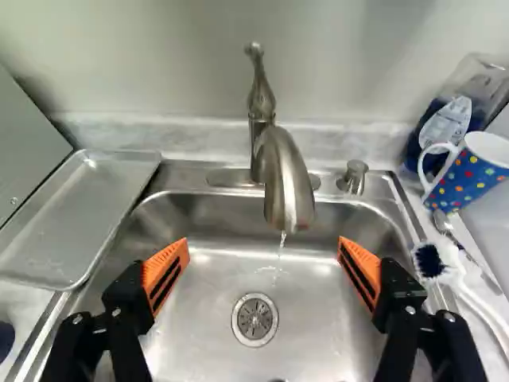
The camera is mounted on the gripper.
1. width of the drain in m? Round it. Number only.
0.11
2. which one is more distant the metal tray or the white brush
metal tray
